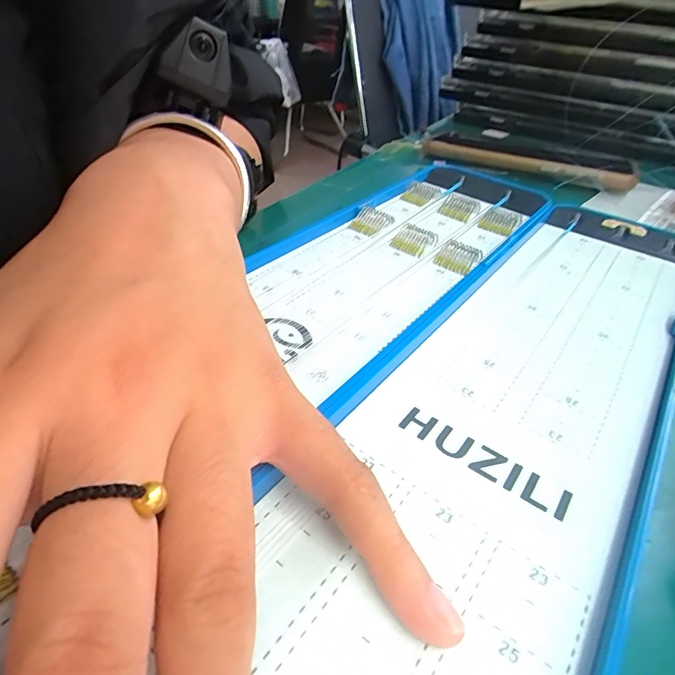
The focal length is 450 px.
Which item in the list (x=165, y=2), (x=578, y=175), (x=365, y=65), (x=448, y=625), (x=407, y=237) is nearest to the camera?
(x=448, y=625)

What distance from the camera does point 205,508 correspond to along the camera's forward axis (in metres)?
0.084

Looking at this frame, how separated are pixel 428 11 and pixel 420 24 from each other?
30 mm

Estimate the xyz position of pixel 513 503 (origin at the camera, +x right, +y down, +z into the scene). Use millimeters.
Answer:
(50, 47, 127)

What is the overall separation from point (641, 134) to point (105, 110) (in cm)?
50.4

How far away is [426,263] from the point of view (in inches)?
9.27

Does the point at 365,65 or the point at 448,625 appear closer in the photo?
the point at 448,625

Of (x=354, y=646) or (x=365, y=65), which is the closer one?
(x=354, y=646)

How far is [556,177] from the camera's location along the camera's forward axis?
0.353 meters

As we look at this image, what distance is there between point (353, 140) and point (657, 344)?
68.5cm

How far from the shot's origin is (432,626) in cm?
9.5

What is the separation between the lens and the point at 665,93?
457 mm

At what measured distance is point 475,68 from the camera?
0.491 m

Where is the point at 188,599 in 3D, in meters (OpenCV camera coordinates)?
(-0.025, 0.043, 0.075)

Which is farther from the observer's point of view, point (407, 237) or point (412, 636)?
point (407, 237)

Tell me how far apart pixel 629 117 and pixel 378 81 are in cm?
43.7

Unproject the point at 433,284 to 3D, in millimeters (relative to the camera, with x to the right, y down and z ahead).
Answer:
(47, -26, 224)

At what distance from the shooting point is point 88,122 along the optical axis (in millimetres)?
187

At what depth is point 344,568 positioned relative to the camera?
109 mm

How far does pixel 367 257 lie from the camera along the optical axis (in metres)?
0.239

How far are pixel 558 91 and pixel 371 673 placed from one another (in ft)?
1.837

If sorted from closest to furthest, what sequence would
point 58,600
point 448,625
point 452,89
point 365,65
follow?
point 58,600 → point 448,625 → point 452,89 → point 365,65

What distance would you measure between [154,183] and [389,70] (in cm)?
78.1
